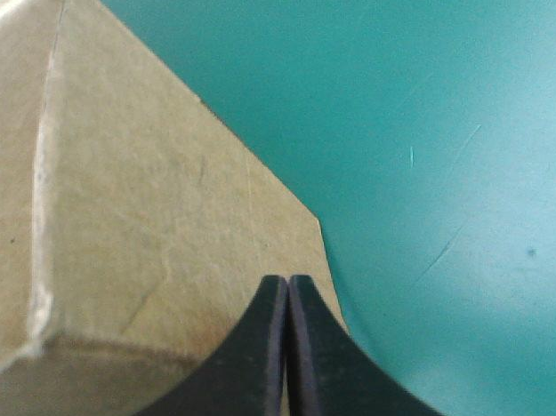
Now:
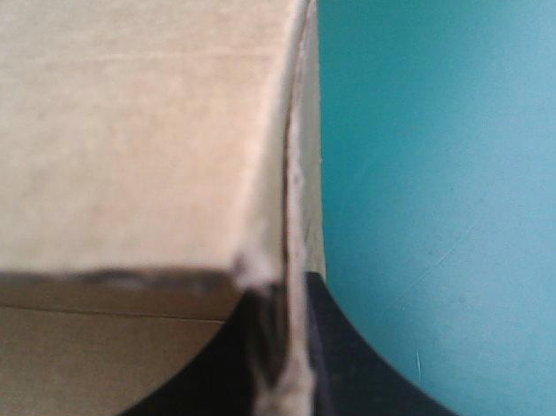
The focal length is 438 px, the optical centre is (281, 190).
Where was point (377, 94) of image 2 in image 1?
out of view
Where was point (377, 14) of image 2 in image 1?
out of view
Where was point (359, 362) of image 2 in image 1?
on the gripper
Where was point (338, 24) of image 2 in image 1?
out of view
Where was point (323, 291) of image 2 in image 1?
on the gripper
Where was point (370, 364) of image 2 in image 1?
on the gripper
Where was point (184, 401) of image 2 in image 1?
on the gripper
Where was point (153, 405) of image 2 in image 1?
on the gripper
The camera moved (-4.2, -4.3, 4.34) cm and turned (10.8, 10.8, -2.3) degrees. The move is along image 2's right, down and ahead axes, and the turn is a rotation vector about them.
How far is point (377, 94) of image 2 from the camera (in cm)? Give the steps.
Same point in image 1: out of view, so can't triangulate
Depth ~ 27.8 cm
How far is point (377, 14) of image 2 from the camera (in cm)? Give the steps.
Same point in image 1: out of view, so can't triangulate
Depth ~ 30.6 cm
